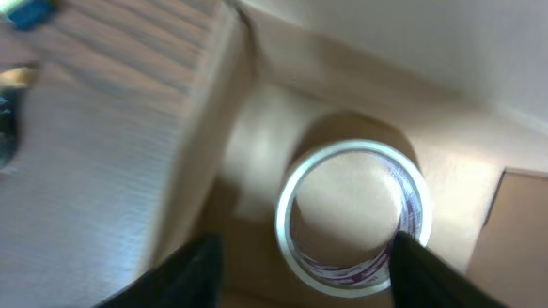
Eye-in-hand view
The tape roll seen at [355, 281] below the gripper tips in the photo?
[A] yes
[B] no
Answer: [A]
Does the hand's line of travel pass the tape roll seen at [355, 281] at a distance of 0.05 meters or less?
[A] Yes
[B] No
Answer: [B]
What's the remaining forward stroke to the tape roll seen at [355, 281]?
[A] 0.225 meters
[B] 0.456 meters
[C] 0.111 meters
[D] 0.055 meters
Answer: [D]
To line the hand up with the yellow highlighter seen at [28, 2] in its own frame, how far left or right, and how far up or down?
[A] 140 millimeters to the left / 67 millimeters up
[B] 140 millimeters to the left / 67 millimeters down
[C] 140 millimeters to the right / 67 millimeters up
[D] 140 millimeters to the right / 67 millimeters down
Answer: [A]
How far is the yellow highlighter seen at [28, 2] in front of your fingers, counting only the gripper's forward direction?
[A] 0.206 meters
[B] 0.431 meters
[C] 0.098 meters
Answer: [C]
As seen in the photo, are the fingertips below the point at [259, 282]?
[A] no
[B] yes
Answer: [A]
